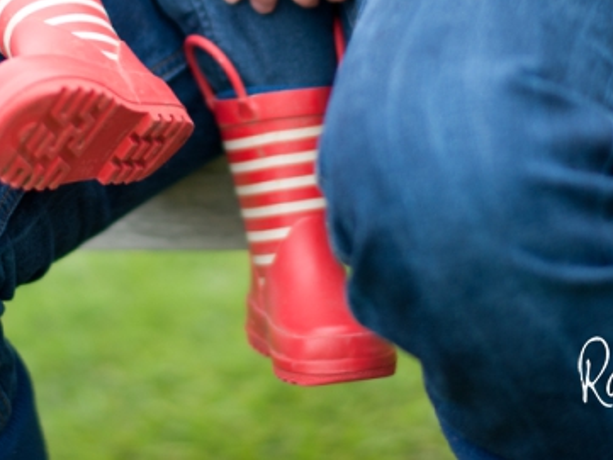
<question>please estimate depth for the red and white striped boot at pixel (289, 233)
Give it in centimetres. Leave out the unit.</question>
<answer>103.5</answer>
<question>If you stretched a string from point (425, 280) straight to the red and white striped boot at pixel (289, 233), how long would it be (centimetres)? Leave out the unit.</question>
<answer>16.5</answer>
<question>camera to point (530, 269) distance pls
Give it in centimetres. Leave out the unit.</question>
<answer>86.8</answer>
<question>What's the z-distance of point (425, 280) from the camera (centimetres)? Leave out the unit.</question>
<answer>88.1</answer>
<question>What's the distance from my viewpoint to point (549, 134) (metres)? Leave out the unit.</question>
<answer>0.886</answer>
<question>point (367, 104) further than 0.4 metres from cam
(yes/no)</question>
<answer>Yes</answer>
